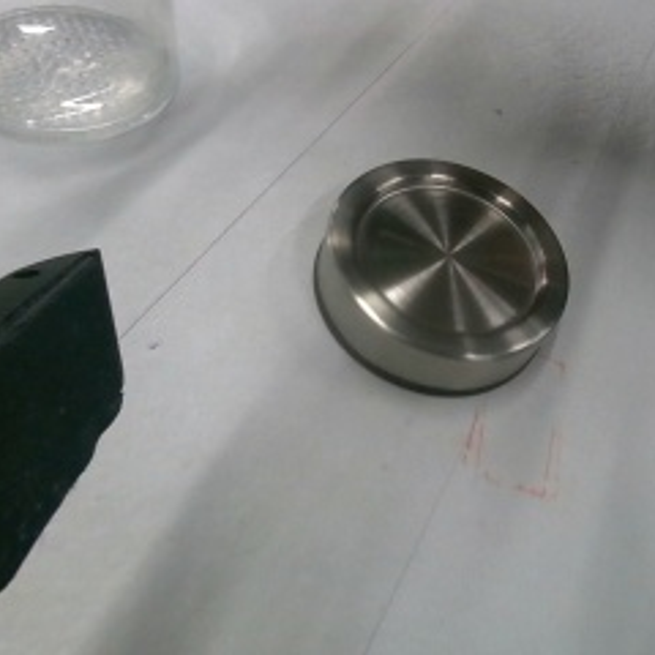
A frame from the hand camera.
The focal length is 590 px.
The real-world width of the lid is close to three inches.
